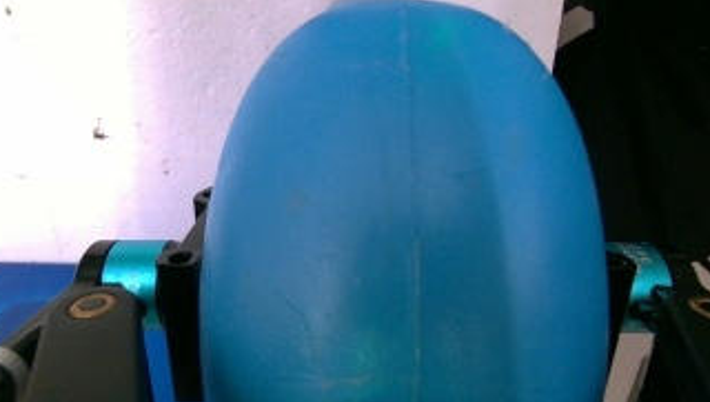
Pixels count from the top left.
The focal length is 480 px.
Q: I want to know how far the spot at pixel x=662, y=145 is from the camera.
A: 35.5 centimetres
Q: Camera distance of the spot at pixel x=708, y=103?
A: 34.4 centimetres
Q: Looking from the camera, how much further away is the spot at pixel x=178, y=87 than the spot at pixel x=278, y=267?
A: 20.1 centimetres
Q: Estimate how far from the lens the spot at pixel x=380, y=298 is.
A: 6.2 centimetres
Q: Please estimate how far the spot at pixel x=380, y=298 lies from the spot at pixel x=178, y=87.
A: 23.9 centimetres
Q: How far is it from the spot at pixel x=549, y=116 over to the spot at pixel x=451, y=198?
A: 2.2 centimetres
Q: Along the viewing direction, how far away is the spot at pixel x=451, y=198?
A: 6.5 centimetres
